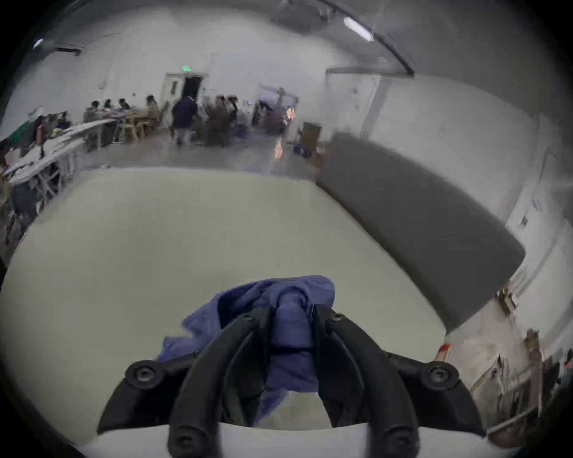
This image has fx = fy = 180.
### Depth comparison between the spot at (295, 130) and the spot at (353, 200): which is farther?
The spot at (295, 130)

### Depth comparison between the spot at (160, 305) and the spot at (292, 247): which is farther?
The spot at (292, 247)

### Depth comparison between the spot at (259, 158) and the spot at (310, 190): which is farther?
The spot at (259, 158)

### Quick one: depth of the spot at (196, 122)?
About 9.5 ft

### Determine the distance from the spot at (310, 190) to the spot at (292, 247).
About 2.4 ft

